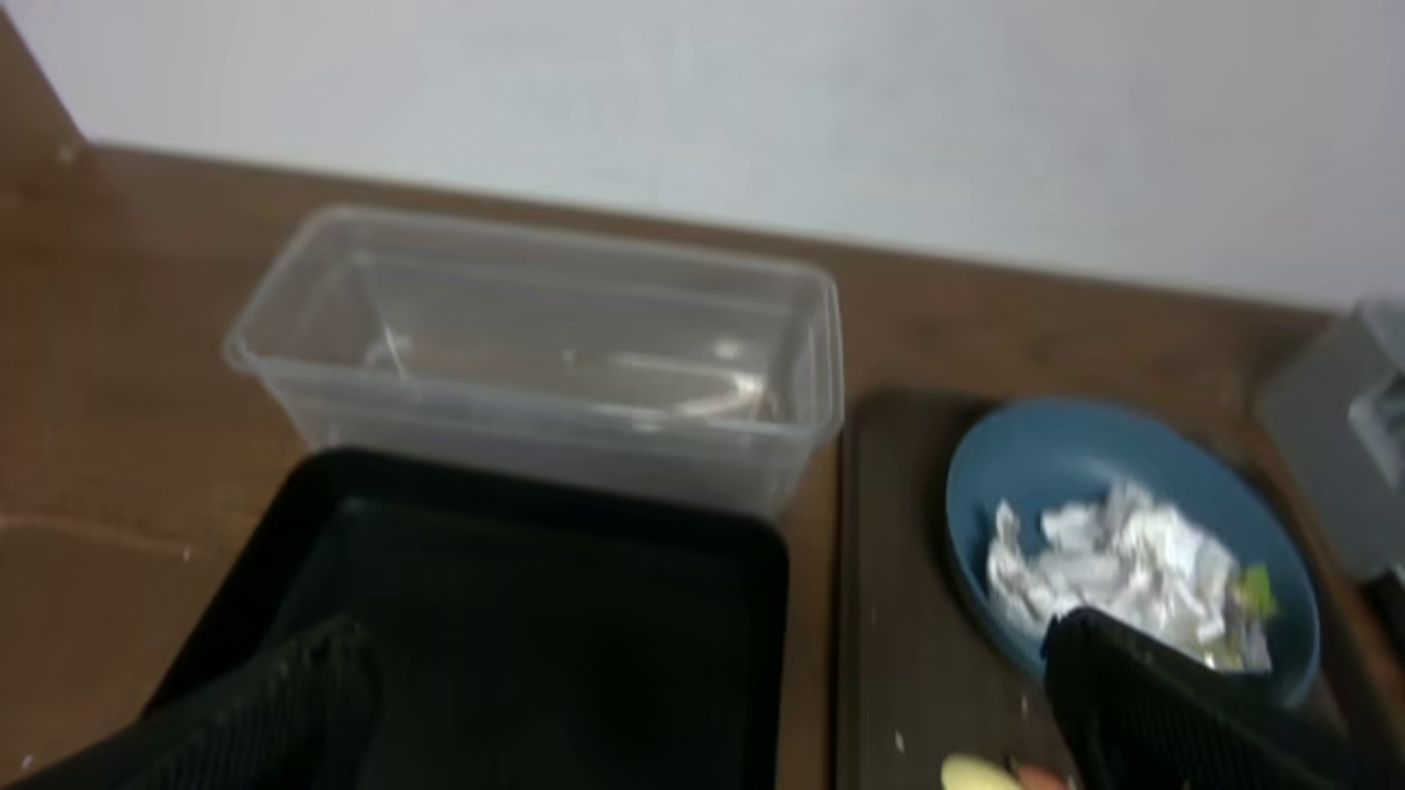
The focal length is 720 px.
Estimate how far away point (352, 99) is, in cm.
56.2
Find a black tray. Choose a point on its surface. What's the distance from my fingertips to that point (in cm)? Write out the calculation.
Where the fingertips would meet: at (700, 648), depth ≈ 9.5 cm
Black tray: at (567, 611), depth ≈ 38.5 cm
Ahead = object depth − fingertip depth = 38.5 − 9.5 = 29.0 cm
Right of the fingertips ≈ -7.5 cm
Down from the fingertips ≈ 8.2 cm
Distance = √(ahead² + right² + down²) = √(29.0² + (-7.5)² + 8.2²) = 31.1 cm
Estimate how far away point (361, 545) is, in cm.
39.7
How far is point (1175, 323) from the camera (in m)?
0.60
